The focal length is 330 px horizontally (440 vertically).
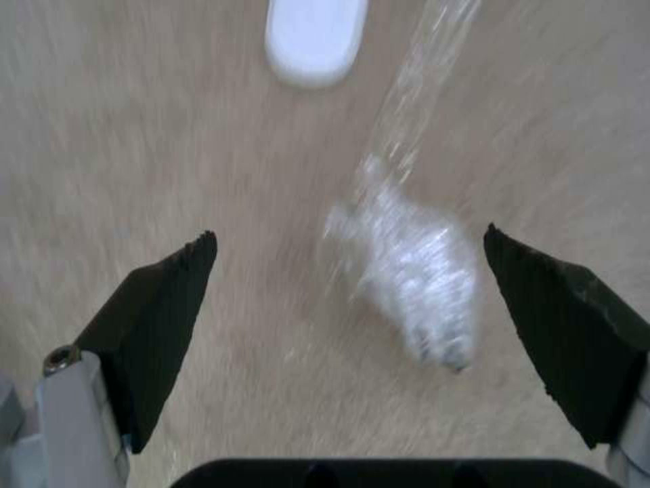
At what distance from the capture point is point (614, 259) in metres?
0.273

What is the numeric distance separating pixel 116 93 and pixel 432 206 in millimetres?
307

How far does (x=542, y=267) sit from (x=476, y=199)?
0.669 feet

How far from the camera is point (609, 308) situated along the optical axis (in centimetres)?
7.8

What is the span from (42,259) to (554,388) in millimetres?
401

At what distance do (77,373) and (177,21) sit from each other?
0.318m

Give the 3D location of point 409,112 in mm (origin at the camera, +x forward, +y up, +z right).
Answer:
(290, 90, 73)

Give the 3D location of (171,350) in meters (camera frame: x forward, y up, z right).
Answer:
(0.093, -0.022, -0.044)

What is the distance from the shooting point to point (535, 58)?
0.931ft

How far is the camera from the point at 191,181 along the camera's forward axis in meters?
0.303

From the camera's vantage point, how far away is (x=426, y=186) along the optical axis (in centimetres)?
28.7

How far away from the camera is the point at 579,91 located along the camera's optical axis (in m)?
0.280

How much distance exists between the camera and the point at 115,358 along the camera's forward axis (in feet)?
0.232

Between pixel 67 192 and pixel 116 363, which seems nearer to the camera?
pixel 116 363

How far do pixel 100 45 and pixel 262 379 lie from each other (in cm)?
28.6

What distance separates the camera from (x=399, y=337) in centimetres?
28.3

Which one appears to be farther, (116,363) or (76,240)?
(76,240)

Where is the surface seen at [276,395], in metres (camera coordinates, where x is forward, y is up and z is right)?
(0.289, -0.097, -0.044)

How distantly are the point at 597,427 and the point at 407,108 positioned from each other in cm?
24.6

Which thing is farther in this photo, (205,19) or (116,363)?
(205,19)

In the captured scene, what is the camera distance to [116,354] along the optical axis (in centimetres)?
7.1
